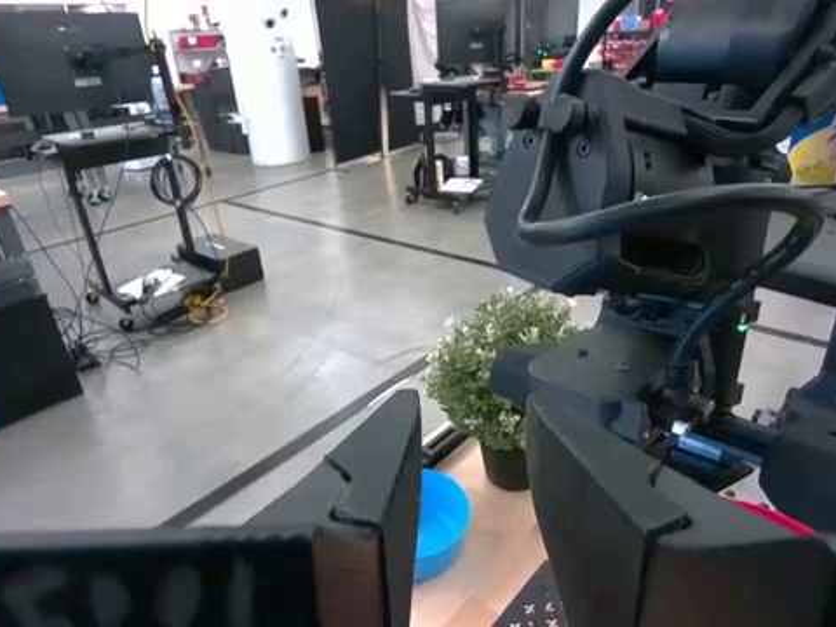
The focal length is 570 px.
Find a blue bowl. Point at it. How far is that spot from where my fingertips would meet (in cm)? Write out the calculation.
Where the fingertips would meet: at (480, 417), depth: about 11.0 cm
Blue bowl: at (444, 502), depth: about 58.5 cm
Forward = object depth - fingertip depth = 58.5 - 11.0 = 47.5 cm
Right of the fingertips: about 0.7 cm
Down from the fingertips: about 17.2 cm
Straight-line distance = sqrt(forward^2 + right^2 + down^2) = sqrt(47.5^2 + 0.7^2 + 17.2^2) = 50.5 cm
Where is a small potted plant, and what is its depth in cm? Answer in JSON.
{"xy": [518, 319], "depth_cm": 54.6}
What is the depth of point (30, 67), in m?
2.479
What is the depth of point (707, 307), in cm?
23.3
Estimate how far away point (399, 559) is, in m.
0.077
